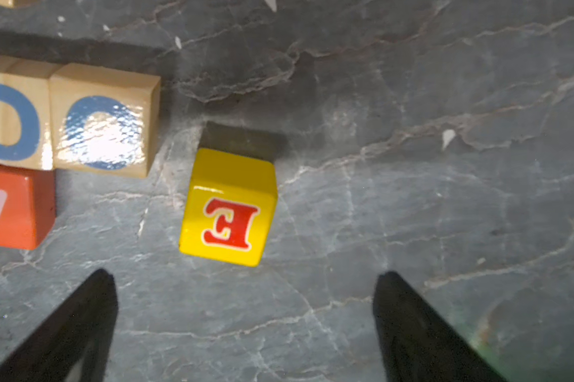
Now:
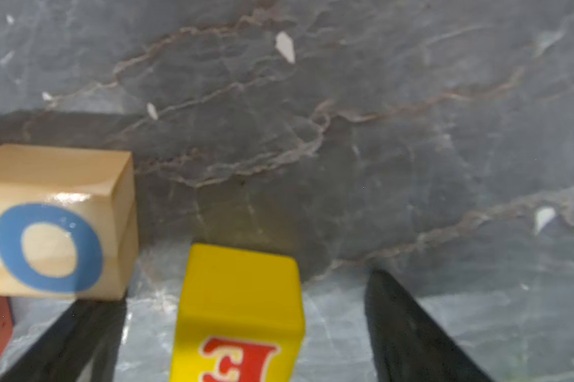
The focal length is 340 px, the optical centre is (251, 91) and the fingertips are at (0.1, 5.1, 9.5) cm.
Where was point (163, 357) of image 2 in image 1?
[169, 249]
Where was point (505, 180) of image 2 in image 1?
[419, 106]
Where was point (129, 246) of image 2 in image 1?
[154, 144]
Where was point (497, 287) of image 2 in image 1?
[419, 194]
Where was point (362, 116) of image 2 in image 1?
[321, 53]
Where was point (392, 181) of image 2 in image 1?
[342, 104]
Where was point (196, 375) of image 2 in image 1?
[199, 232]
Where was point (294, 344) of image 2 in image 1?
[270, 208]
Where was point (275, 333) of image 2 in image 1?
[257, 198]
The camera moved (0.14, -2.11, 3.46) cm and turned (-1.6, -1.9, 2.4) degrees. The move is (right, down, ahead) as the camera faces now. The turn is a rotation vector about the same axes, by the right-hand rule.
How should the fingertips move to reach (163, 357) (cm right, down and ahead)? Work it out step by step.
Match in image 1: (169, 249)
Lens distortion: small
With the camera's turn undone = (169, 249) rotated by (1.6, 1.9, -2.4) degrees = (188, 240)
Parallax in y = 240 − 357 = -117 px
Pixels from centre = 240 − 91 = 149 px
Depth = (focal length × move down − pixels from centre × move ahead) / parallax = (340 × (-2.11) − 149 × 3.46) / (-117) = (-717.4 − 515.54) / (-117) = -1232.94 / (-117) = 10.5 cm
Right of the camera ≈ -2.7 cm
Down from the camera ≈ 7.7 cm
Offset = (right, down, depth) − fingertips = (-2.7, 7.7, 10.5) − (0.1, 5.1, 9.5) = (-2.8, 2.6, 1.0) cm
Would closing now pinch that exact spot? no
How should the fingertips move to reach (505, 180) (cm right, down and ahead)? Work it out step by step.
Match in image 1: (419, 106)
Lens distortion: small
With the camera's turn undone = (419, 106) rotated by (1.6, 1.9, -2.4) degrees = (433, 89)
Parallax in y = 89 − 180 = -91 px
Pixels from centre = 89 − 91 = -2 px
Depth = (focal length × move down − pixels from centre × move ahead) / parallax = (340 × (-2.11) − (-2) × 3.46) / (-91) = (-717.4 − (-6.92)) / (-91) = -710.48 / (-91) = 7.8 cm
Right of the camera ≈ 5.9 cm
Down from the camera ≈ 1.9 cm
Offset = (right, down, depth) − fingertips = (5.9, 1.9, 7.8) − (0.1, 5.1, 9.5) = (5.8, -3.2, -1.7) cm
Would closing now pinch that exact spot? no
